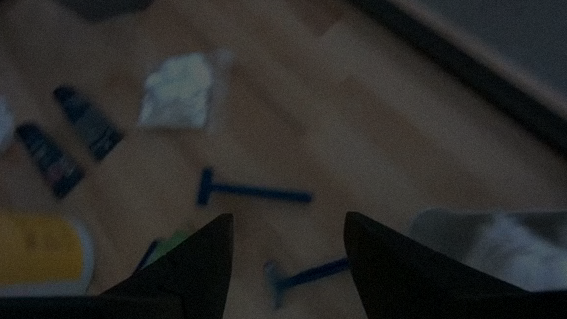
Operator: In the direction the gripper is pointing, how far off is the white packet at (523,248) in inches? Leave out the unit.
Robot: 2.9
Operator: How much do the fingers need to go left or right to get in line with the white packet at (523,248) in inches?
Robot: right 5.9
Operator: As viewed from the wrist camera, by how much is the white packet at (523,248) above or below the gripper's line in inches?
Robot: down 2.2
